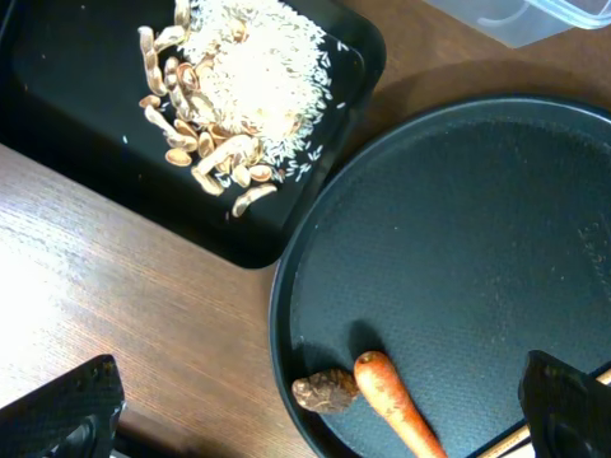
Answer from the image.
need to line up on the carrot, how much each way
right by 4.6 centimeters, down by 18.1 centimeters
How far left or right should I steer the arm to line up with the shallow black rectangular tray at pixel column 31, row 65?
left by 21.7 centimeters
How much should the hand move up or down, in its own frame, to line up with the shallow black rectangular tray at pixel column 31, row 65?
up by 4.9 centimeters
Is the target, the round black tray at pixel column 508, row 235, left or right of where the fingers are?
right
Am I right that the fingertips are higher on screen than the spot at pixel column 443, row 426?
yes
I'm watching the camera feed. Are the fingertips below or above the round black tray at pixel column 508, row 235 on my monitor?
below
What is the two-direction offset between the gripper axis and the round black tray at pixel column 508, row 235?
right by 14.9 centimeters, down by 7.7 centimeters
